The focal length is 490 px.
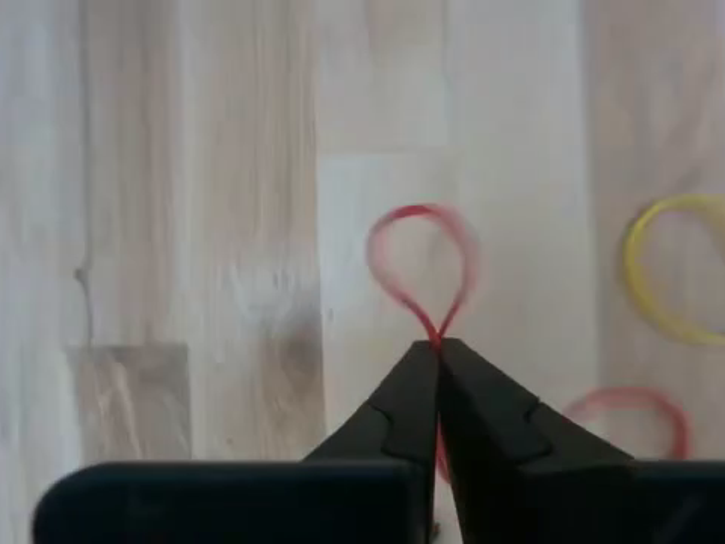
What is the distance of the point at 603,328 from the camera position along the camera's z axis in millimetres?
149

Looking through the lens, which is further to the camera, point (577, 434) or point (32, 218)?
point (32, 218)

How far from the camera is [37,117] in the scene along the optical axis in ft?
0.558

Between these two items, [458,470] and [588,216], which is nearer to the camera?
[458,470]

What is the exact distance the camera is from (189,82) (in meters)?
0.166

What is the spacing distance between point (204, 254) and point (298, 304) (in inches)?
1.37

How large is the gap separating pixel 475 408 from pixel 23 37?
0.630ft

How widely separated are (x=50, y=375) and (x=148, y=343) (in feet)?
0.113

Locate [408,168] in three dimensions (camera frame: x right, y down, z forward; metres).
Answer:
(0.015, -0.033, 0.157)

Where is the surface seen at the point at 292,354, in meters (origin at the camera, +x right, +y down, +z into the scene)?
(-0.022, 0.026, 0.158)

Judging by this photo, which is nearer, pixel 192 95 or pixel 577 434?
pixel 577 434

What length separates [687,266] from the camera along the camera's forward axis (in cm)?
14.7

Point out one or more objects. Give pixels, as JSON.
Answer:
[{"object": "red rubber band", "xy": [425, 265]}]

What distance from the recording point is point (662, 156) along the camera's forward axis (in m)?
0.149

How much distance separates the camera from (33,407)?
0.542ft

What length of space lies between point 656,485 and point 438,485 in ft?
0.420

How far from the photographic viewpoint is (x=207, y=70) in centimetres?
16.5

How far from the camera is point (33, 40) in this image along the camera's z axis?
17.2 cm
